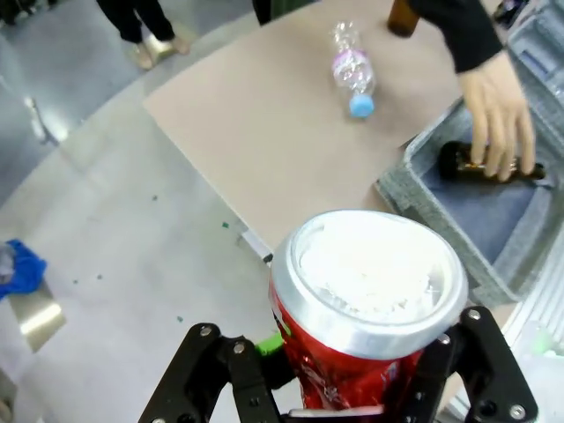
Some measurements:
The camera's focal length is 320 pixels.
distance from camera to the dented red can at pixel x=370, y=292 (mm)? 89 mm
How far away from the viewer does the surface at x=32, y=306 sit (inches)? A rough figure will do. 46 in
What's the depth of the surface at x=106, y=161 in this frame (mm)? 1398 mm
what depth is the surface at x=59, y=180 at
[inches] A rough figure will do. 54 in
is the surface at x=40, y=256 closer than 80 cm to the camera no
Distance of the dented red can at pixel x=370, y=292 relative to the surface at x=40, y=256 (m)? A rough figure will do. 1.68 m
